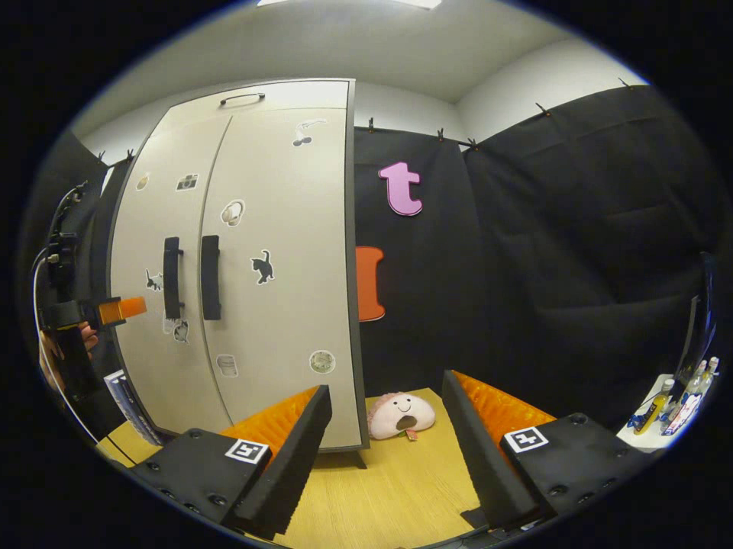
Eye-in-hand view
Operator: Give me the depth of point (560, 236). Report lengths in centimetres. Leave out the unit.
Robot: 73.9
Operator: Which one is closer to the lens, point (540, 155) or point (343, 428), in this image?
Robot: point (343, 428)
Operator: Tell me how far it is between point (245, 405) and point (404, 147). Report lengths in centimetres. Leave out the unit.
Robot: 128.7
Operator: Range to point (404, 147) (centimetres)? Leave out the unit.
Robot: 106.0
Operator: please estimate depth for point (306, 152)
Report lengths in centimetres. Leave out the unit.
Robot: 40.7
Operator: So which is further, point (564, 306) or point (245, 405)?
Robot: point (564, 306)
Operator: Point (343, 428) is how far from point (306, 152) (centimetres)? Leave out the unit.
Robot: 63.0
